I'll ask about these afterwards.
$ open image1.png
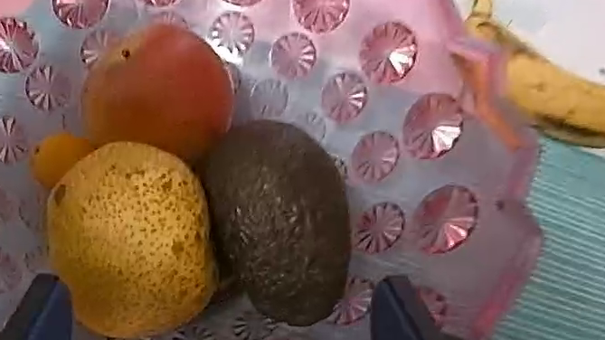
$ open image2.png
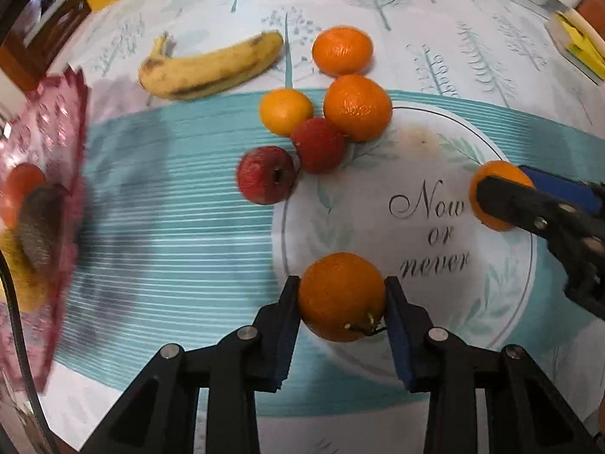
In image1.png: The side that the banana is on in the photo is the right.
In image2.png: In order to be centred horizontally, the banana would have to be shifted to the right.
